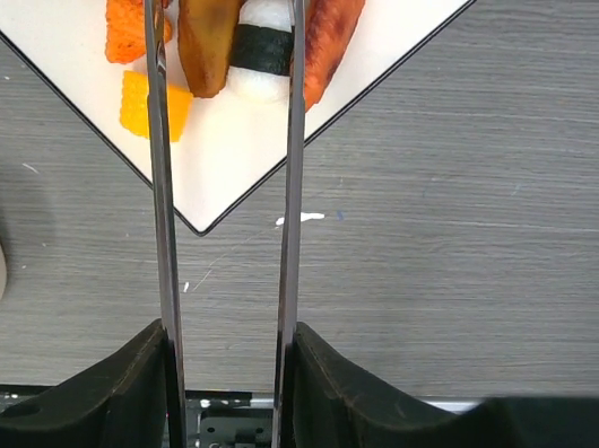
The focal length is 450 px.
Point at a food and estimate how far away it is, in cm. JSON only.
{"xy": [208, 22], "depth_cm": 21.3}
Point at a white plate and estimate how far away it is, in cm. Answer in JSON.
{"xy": [231, 149], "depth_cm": 24.9}
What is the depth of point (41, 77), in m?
0.230
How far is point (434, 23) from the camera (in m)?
0.220
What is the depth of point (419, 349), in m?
0.343
